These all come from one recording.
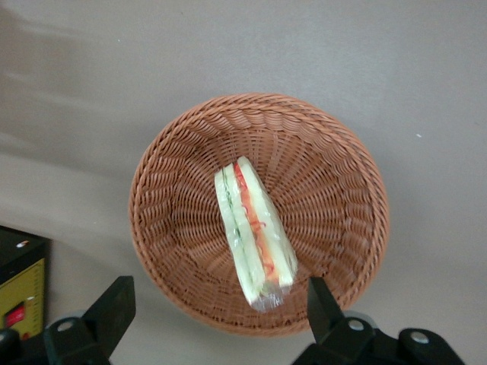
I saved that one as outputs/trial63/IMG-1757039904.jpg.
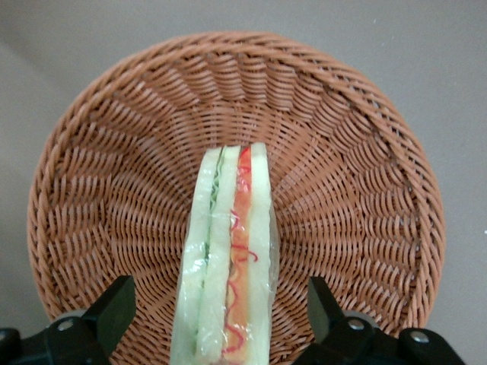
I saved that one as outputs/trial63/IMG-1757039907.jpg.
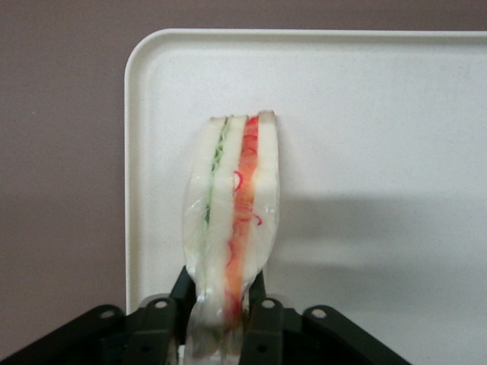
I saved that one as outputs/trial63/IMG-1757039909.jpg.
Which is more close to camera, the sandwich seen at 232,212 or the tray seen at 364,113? Comparing how far the sandwich seen at 232,212 and the tray seen at 364,113 are from the camera, the nearer is the sandwich.
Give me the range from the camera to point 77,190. The distance between the lens and point 77,190 is 9.1 inches.
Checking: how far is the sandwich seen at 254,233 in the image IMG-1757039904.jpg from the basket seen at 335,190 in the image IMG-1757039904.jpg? The sandwich seen at 254,233 in the image IMG-1757039904.jpg and the basket seen at 335,190 in the image IMG-1757039904.jpg are 4.9 inches apart.
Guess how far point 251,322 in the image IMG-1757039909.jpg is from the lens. From the lens, point 251,322 in the image IMG-1757039909.jpg is about 4.1 inches away.
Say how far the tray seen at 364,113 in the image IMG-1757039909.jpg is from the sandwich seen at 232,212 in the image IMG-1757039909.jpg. distance from the tray seen at 364,113 in the image IMG-1757039909.jpg to the sandwich seen at 232,212 in the image IMG-1757039909.jpg is roughly 4.8 inches
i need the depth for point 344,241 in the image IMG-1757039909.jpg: The picture puts point 344,241 in the image IMG-1757039909.jpg at a depth of 8.4 inches.
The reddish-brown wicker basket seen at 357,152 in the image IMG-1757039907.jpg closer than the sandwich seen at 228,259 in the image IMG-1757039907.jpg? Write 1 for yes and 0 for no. 0
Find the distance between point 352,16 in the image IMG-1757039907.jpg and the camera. As far as I can tell, point 352,16 in the image IMG-1757039907.jpg is 9.1 inches from the camera.
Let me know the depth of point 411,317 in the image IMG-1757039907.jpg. Point 411,317 in the image IMG-1757039907.jpg is at a depth of 7.9 inches.
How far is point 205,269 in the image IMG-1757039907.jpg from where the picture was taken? As far as I can tell, point 205,269 in the image IMG-1757039907.jpg is 6.4 inches from the camera.
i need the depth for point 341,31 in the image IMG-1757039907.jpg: Point 341,31 in the image IMG-1757039907.jpg sits 9.1 inches from the camera.
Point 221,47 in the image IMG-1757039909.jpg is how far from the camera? Measured from the camera, point 221,47 in the image IMG-1757039909.jpg is 8.1 inches away.
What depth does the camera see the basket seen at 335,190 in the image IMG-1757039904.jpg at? The z-distance from the camera to the basket seen at 335,190 in the image IMG-1757039904.jpg is 13.8 inches.
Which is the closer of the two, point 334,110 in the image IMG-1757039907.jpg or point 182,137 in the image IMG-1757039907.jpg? Between point 182,137 in the image IMG-1757039907.jpg and point 334,110 in the image IMG-1757039907.jpg, the nearer to the camera turns out to be point 334,110 in the image IMG-1757039907.jpg.
